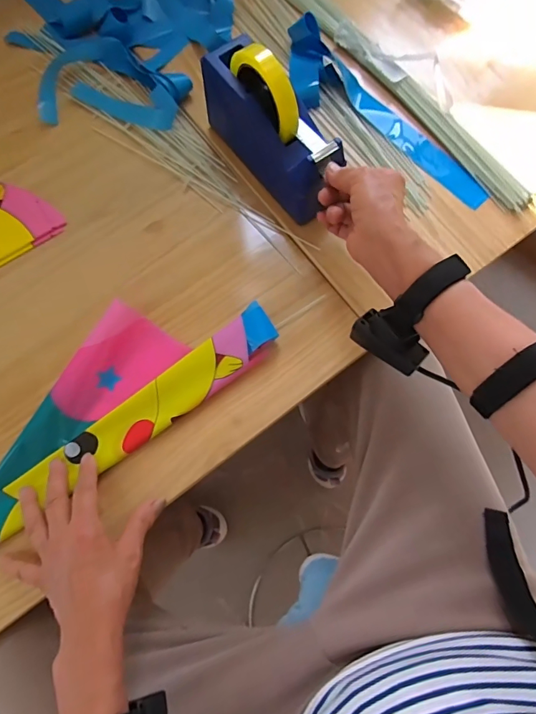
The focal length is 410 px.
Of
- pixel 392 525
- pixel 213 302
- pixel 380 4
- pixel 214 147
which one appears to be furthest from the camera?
pixel 380 4

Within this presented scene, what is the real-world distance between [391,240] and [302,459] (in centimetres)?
67.0

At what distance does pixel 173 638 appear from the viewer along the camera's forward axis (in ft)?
1.40

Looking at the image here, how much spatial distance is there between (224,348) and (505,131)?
0.48 m

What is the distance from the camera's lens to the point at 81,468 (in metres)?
0.43

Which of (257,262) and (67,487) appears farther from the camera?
(257,262)

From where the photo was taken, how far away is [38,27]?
609 millimetres

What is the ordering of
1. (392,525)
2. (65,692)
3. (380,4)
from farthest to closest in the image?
(380,4) > (392,525) > (65,692)

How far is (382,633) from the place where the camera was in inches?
15.00

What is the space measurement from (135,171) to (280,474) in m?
0.67

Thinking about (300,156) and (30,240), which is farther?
(30,240)

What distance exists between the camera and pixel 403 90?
0.56 m

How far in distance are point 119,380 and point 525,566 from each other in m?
0.47

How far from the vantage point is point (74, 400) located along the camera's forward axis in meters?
0.45

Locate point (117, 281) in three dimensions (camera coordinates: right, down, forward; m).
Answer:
(-0.187, -0.093, 0.513)

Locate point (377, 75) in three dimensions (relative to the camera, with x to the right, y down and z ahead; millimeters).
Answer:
(151, -388, 569)

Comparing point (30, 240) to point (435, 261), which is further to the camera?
point (30, 240)

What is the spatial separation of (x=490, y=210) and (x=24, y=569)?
0.65m

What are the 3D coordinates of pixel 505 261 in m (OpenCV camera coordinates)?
(0.598, -0.239, 1.039)

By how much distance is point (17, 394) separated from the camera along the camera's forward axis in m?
0.48

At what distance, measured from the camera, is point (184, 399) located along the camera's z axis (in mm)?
454

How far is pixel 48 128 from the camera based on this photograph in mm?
565

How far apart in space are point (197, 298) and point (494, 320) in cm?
32.1
